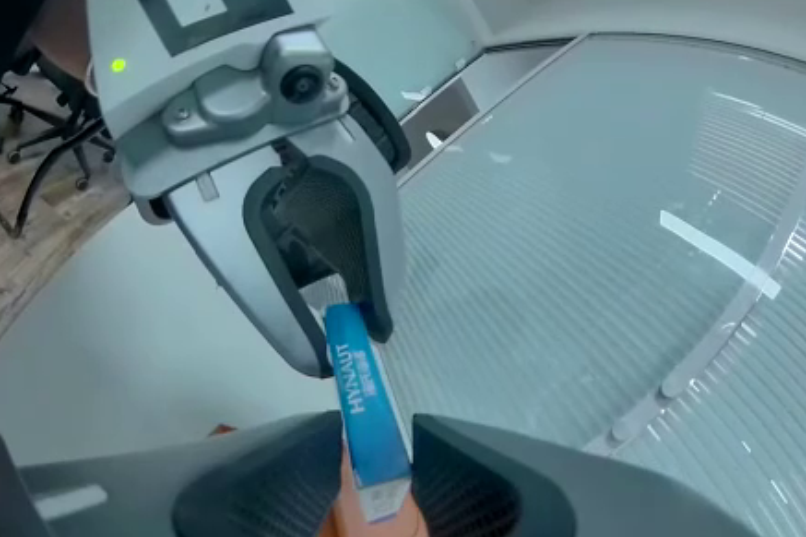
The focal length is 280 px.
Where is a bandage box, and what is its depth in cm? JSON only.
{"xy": [367, 414], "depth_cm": 10.7}
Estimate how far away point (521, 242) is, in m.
0.657
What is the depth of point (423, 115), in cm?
177.8
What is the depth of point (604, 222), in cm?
53.5
